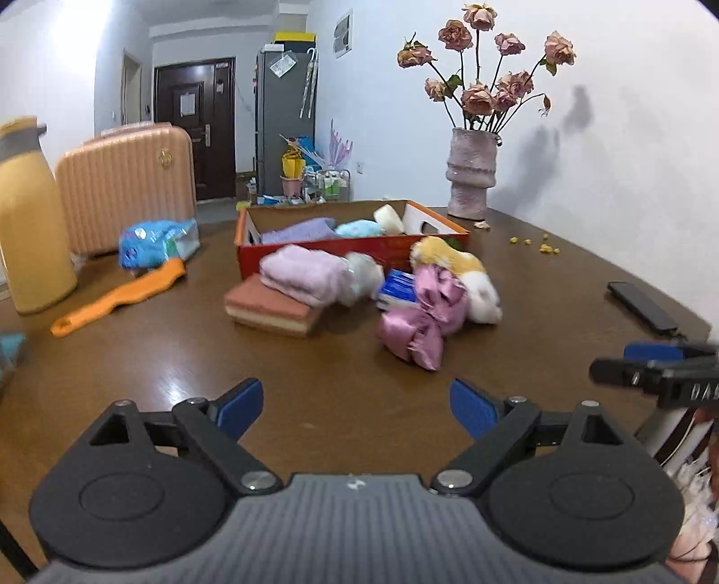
The distance between the camera and the surface at (187,92) comes out to 12 ft.
Measured from the camera, the surface at (152,105) is 11 ft away.
The direct distance between the surface at (555,165) and the surface at (308,24) works out to 11 ft.
The depth of the surface at (612,214) is 2 ft.
The estimated depth of the surface at (322,176) from the camera is 7 ft.
From where the picture was taken, the surface at (308,24) is about 9 ft away.
